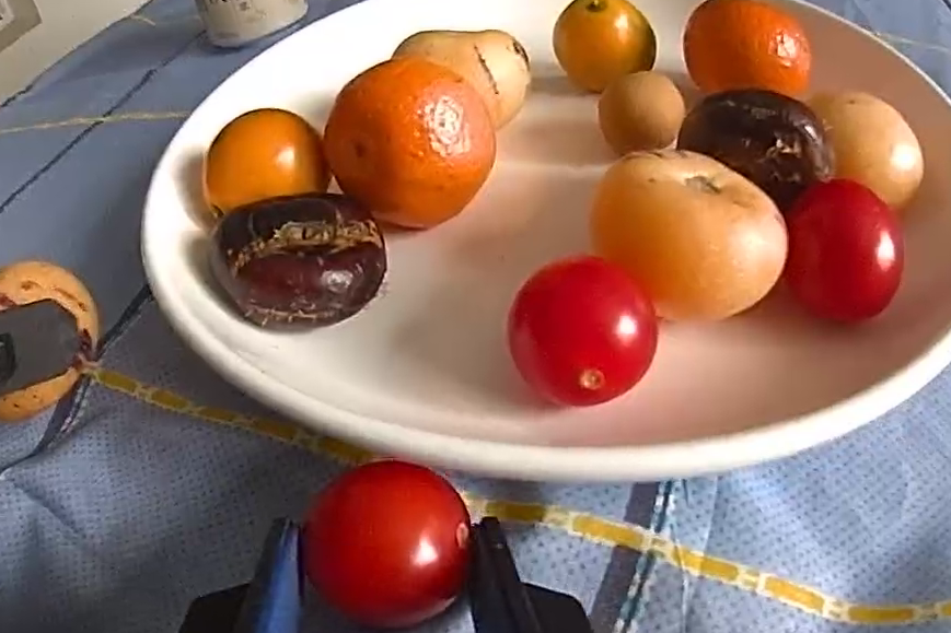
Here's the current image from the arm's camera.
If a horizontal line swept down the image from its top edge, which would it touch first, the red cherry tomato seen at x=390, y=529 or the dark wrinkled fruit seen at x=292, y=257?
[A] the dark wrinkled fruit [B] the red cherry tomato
[A]
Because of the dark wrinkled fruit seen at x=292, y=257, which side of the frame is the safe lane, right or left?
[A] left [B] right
[B]
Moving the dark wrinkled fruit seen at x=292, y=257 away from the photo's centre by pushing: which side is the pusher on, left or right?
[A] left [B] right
[B]
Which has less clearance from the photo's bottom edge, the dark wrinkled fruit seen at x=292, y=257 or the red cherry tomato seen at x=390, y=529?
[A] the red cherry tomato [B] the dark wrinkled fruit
[A]
